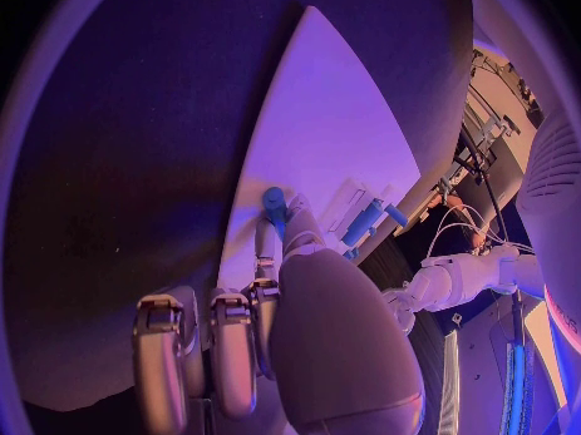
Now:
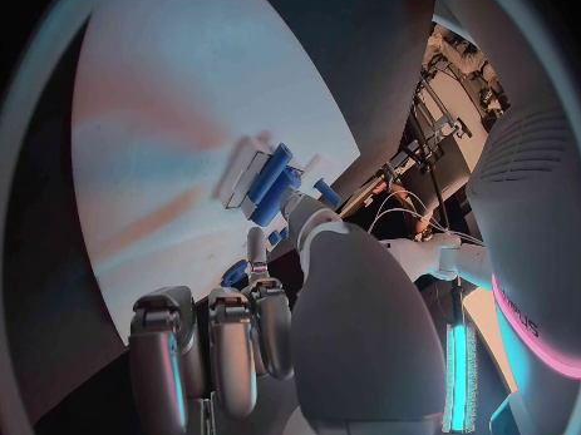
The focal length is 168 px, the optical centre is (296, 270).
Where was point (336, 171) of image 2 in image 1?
[401, 194]
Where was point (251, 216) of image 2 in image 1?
[342, 237]
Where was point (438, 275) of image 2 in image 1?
[498, 289]
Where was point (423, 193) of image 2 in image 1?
[480, 204]
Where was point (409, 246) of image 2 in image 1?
[470, 261]
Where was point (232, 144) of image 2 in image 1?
[338, 184]
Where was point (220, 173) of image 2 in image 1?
[326, 205]
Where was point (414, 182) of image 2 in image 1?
[470, 193]
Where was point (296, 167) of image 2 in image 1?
[378, 197]
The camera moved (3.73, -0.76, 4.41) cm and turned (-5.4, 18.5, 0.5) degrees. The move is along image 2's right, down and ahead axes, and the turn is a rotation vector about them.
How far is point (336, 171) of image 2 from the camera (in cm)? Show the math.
Same point in image 1: (401, 194)
Lens distortion: too large to triangulate
Depth ≈ 29.3 cm
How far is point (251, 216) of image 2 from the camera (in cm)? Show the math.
Same point in image 1: (342, 237)
Lens distortion: too large to triangulate
Depth ≈ 17.3 cm
